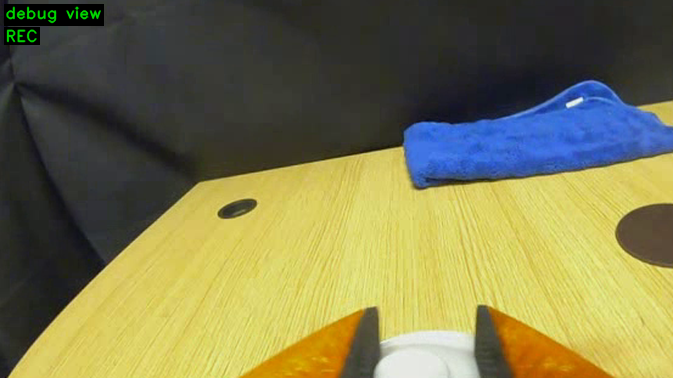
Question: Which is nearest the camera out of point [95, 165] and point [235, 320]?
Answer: point [235, 320]

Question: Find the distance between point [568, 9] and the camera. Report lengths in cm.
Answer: about 40.9 centimeters

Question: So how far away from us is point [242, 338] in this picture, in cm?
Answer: about 26.9 centimeters

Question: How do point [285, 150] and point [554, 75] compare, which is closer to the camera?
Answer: point [554, 75]

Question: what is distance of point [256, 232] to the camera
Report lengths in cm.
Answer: about 44.0 centimeters

